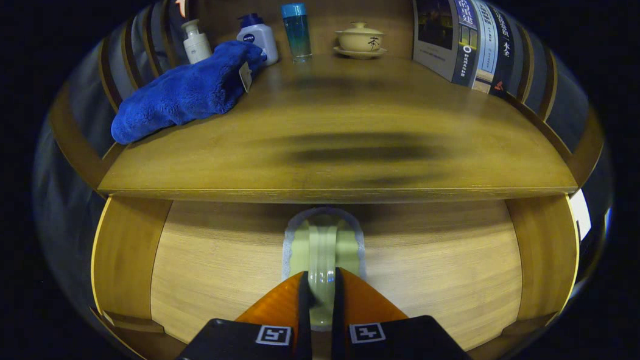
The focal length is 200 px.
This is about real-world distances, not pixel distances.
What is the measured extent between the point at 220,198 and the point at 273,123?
0.250 feet

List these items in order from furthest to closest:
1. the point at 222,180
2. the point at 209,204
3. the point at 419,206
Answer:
1. the point at 209,204
2. the point at 419,206
3. the point at 222,180

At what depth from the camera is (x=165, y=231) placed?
0.204 m

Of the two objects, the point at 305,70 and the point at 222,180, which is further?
the point at 305,70

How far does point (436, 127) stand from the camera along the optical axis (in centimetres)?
12.8

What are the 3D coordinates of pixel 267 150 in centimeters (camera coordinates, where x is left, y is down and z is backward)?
(3.4, -2.3, -12.5)

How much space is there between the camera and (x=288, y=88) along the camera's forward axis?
19.9 centimetres

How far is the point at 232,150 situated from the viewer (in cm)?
13.1

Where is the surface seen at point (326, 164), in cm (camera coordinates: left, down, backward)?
(-0.3, -1.0, -11.1)

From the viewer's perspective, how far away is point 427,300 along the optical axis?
136 mm

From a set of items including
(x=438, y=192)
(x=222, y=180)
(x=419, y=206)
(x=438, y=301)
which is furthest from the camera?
(x=419, y=206)

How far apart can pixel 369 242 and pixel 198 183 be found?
0.159m

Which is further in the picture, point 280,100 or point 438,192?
point 280,100

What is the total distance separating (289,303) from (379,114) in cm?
15.7

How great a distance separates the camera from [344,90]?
18.0 cm

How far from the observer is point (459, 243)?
17.1cm

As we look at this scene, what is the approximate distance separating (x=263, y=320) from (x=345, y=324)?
3.8 cm

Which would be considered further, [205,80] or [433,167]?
[205,80]

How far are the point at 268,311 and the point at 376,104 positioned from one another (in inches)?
7.22

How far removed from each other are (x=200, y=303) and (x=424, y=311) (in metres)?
0.231

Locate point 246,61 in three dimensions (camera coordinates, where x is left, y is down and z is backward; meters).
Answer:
(0.085, -0.162, -0.182)

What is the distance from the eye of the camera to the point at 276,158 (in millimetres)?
119

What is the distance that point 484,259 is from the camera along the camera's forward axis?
153 mm
